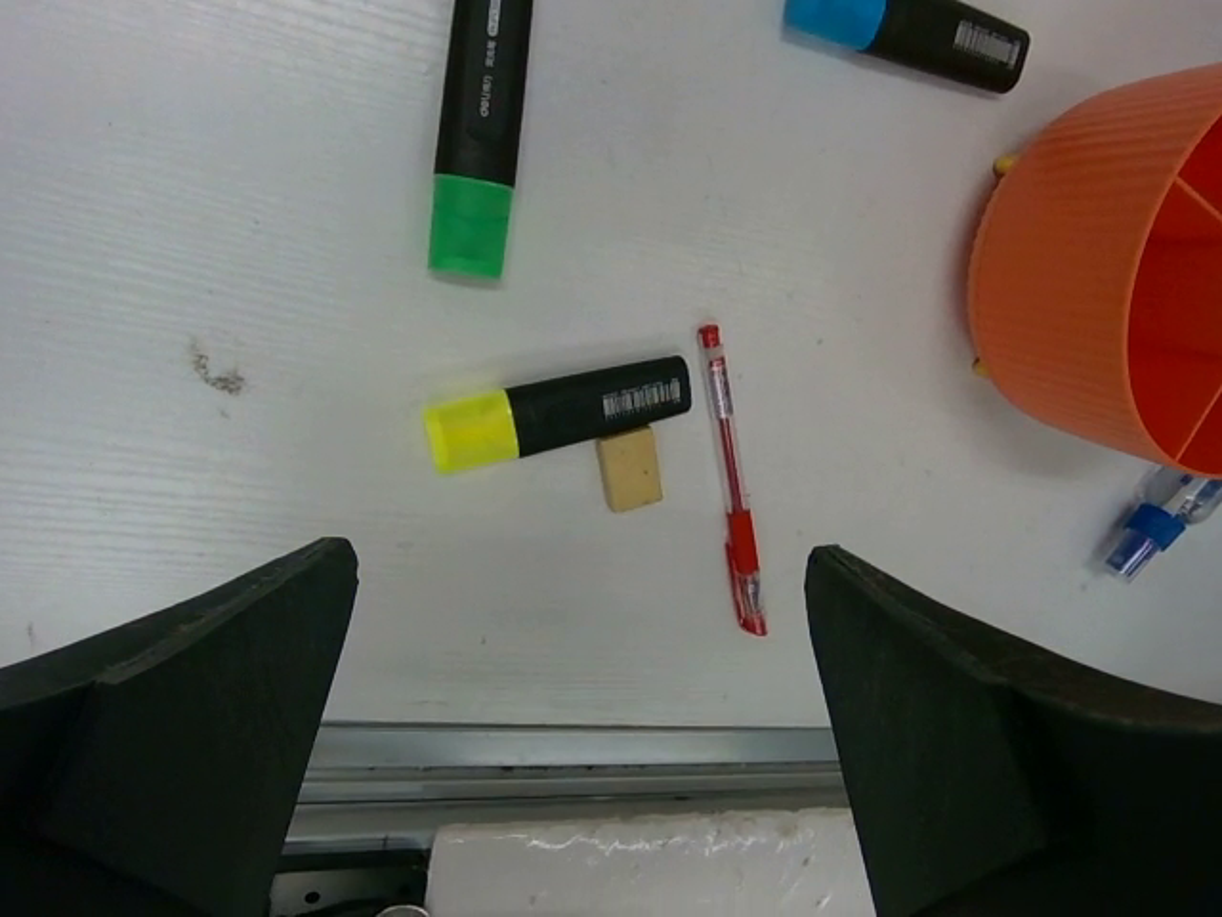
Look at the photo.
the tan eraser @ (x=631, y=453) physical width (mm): 23
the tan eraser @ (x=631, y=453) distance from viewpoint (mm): 299
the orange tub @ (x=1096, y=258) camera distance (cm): 24.8
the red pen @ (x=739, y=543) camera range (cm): 33.2
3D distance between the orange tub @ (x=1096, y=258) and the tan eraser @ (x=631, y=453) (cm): 17.5
